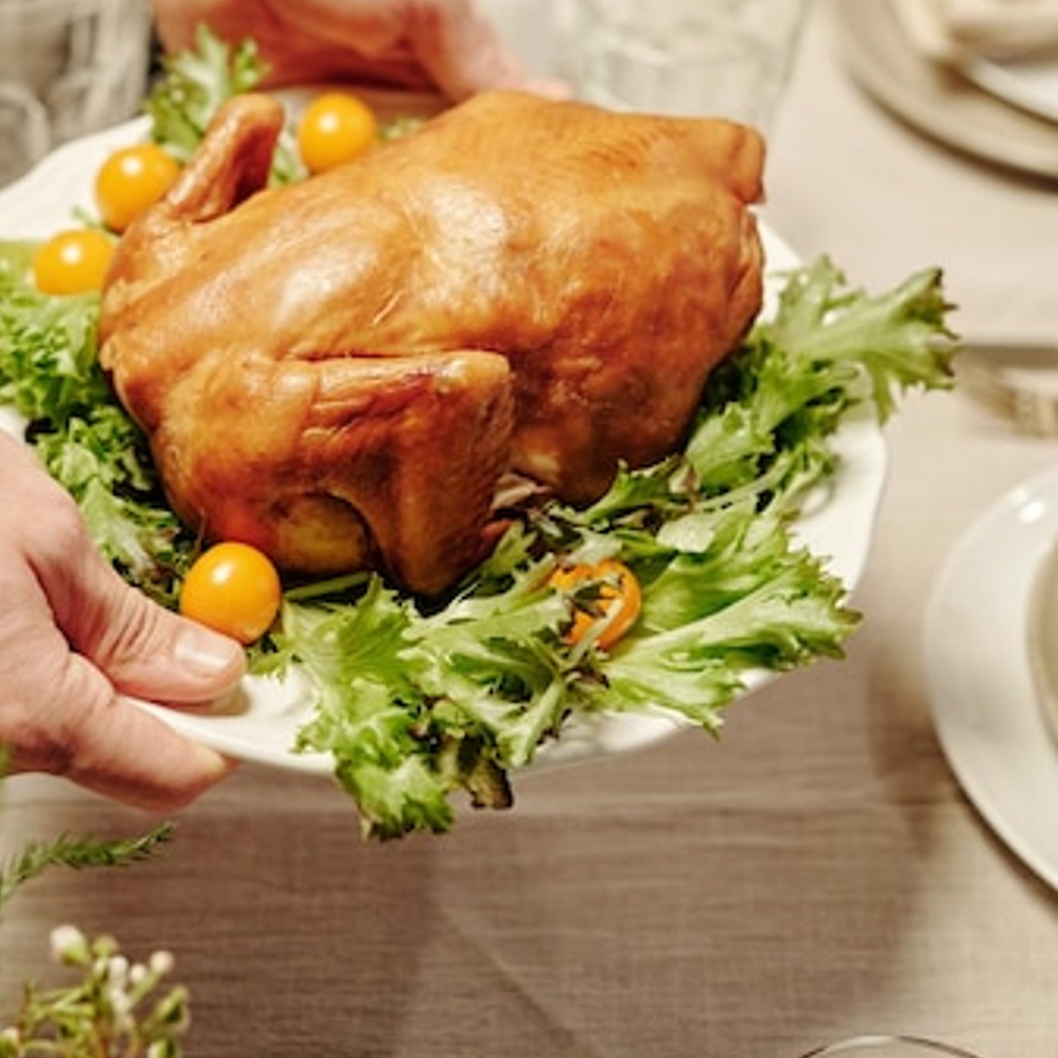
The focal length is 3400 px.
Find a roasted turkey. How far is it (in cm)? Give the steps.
Position in the image: (428, 324)
Edge pixels: (127, 406), (755, 230)
Apparent size = √((755 − 127)² + (406 − 230)²) = 652 px
Actual size ≈ 20.0 cm
Distance from the camera = focal length × actual size ÷ apparent size = 3400 × 20.0 ÷ 652 = 104.3 cm
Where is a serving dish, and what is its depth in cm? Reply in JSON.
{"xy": [287, 698], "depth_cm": 100.2}
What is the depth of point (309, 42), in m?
1.24
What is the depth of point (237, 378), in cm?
102.2
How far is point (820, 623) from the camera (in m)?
0.99
